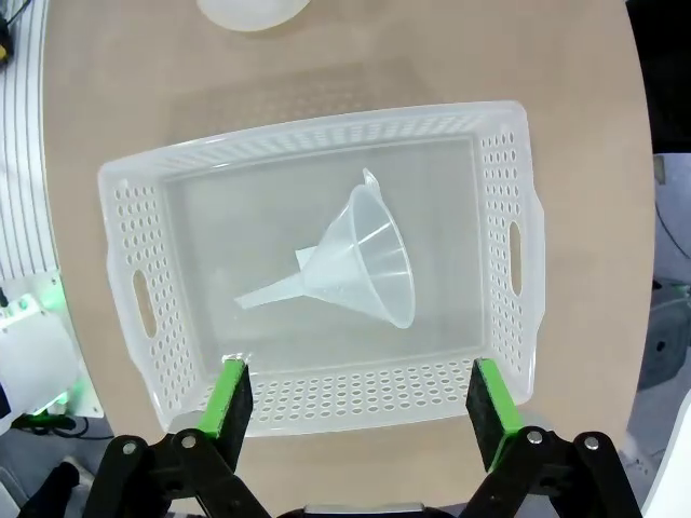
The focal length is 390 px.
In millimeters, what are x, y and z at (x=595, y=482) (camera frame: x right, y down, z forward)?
(58, 51, 68)

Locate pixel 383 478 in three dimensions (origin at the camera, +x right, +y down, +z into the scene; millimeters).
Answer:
(37, 220, 362)

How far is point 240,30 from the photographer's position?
0.894ft

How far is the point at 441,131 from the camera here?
277 mm

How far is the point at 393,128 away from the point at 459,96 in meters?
0.08

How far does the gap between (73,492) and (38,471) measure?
24.6 cm

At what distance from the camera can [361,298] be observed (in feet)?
1.05

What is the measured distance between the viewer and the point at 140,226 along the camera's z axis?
0.27 meters

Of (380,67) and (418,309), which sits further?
(418,309)

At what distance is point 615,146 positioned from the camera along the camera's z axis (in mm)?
288

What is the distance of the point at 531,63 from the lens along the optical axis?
27.5cm

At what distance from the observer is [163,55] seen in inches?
10.86

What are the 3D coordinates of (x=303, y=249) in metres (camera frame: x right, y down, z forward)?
(-0.035, -0.013, 0.312)

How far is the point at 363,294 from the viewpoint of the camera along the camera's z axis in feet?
1.05

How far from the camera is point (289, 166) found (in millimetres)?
297

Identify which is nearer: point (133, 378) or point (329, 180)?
point (329, 180)

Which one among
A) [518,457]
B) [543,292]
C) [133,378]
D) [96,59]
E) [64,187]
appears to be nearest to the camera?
[518,457]

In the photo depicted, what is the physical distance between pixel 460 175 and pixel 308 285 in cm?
15.2

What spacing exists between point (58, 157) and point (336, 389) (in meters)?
0.34

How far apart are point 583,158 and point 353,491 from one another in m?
0.40

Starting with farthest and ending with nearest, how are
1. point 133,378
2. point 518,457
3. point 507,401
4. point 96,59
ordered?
point 133,378, point 96,59, point 507,401, point 518,457

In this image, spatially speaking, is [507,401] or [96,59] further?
[96,59]

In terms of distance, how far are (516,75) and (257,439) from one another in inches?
16.09
